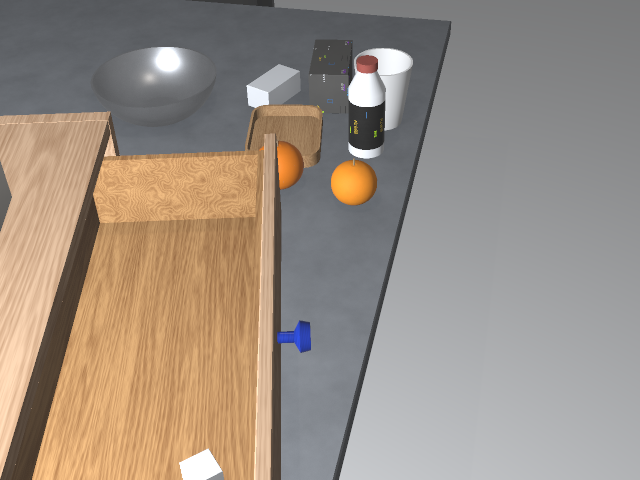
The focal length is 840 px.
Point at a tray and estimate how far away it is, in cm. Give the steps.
Location: (288, 128)
Edges: (248, 131), (321, 137)
Size in pixels = √((321 − 248)² + (137 − 131)²) = 73 px
Physical size ≈ 11.3 cm
Depth = focal length × physical size / size in pixels = 840 × 11.3 / 73 = 130.0 cm
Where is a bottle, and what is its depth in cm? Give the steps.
Location: (366, 110)
Edges: (367, 55), (367, 157)
Size in pixels = 157 − 55 = 102 px
Physical size ≈ 15.2 cm
Depth = focal length × physical size / size in pixels = 840 × 15.2 / 102 = 125.2 cm
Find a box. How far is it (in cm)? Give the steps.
Location: (274, 87)
Edges: (249, 104), (299, 71)
Size in pixels = √((299 − 249)² + (104 − 71)²) = 60 px
Physical size ≈ 10.0 cm
Depth = focal length × physical size / size in pixels = 840 × 10.0 / 60 = 140.0 cm
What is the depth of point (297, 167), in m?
1.168
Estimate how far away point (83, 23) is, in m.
1.631
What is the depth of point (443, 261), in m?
2.055
